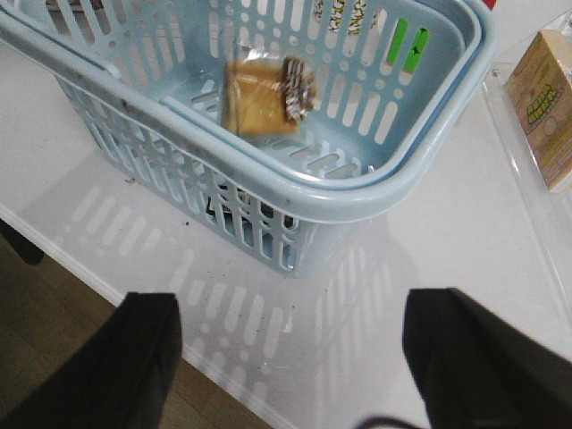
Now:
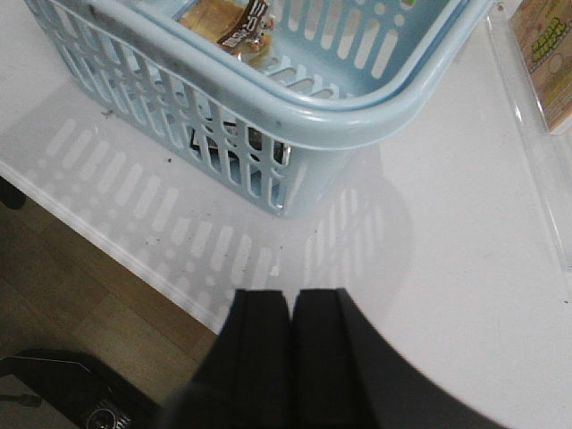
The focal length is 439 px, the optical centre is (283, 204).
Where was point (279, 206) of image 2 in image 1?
[290, 266]
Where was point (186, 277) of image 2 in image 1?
[201, 338]
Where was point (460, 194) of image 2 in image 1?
[465, 252]
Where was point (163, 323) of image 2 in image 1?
[174, 380]
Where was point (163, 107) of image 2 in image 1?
[182, 178]
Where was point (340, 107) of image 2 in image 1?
[343, 186]
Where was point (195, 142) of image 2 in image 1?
[211, 208]
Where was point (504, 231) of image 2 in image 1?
[510, 288]
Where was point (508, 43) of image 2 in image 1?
[505, 106]
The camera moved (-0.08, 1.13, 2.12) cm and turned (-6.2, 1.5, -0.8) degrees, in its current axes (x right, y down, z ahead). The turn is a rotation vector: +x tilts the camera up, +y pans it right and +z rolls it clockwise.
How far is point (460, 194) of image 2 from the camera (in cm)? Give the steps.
In image 1: (465, 252)
Lens distortion: small
Without the rotation = (465, 252) rotated by (6.2, -1.5, 0.8) degrees = (450, 206)
Parallax in y = 206 - 194 = 12 px
Pixels from centre = 206 - 204 = 2 px
Depth = (focal length * move down - pixels from centre * move ahead) / parallax = (439 * 1.13 - 2 * 2.12) / 12 = (496.07 - 4.24) / 12 = 491.83 / 12 = 41.0 cm
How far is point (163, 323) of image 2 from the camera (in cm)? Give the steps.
In image 1: (174, 380)
Lens distortion: small
Without the rotation = (174, 380) rotated by (6.2, -1.5, 0.8) degrees = (164, 326)
Parallax in y = 326 - 323 = 3 px, too small to triangulate
Depth ~ 109.3 cm
